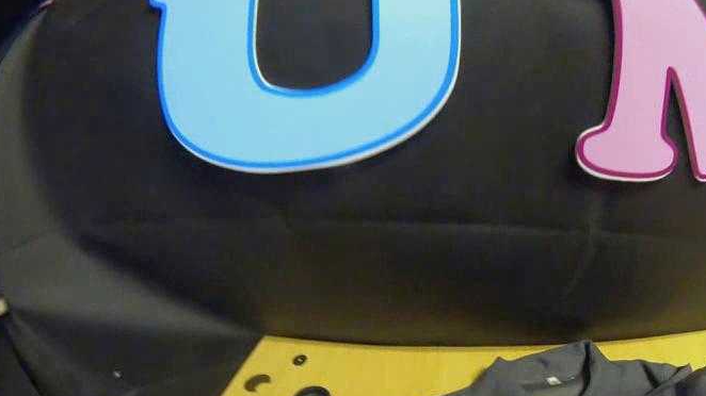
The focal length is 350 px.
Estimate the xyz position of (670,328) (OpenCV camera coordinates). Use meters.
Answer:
(0.482, 0.202, 0.317)

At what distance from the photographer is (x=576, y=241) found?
0.970 feet

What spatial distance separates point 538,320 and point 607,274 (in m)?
0.117

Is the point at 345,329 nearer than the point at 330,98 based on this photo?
No

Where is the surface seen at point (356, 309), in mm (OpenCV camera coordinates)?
(2, 159, 413)

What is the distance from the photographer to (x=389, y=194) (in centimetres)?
32.1

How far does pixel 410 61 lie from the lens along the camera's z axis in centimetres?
26.5

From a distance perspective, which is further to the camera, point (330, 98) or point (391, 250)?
point (391, 250)

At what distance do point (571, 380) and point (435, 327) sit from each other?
0.690 ft

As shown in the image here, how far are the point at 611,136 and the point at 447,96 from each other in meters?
0.153

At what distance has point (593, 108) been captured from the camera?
238 millimetres

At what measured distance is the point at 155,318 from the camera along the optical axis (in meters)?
0.470

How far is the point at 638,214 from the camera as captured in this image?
261mm

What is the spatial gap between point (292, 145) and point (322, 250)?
0.446 ft

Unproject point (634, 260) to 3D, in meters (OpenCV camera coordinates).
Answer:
(0.314, 0.064, 0.285)

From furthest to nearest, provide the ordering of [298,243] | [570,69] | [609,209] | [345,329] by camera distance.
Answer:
1. [345,329]
2. [298,243]
3. [609,209]
4. [570,69]

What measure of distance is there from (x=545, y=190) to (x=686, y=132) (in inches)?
6.71

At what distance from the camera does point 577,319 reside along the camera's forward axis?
1.132 feet

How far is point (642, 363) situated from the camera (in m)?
0.294

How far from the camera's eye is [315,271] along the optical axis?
39.0 cm

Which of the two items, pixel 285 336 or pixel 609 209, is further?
pixel 285 336

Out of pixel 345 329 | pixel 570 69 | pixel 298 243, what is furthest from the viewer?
pixel 345 329

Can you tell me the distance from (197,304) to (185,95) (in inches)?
13.60
